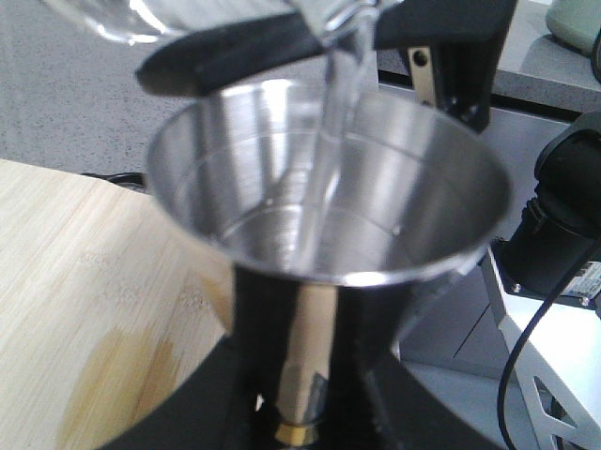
How much farther off is point 587,105 than the polished steel hourglass-shaped jigger @ 329,201? Tell me briefly. I'd say 0.604 m.
Measure how much further back point 64,51 is relative to point 476,25. Tell me briefly. I'd say 0.390 m.
please estimate depth for point 383,326
Tell me briefly. Somewhere near 0.064 m.
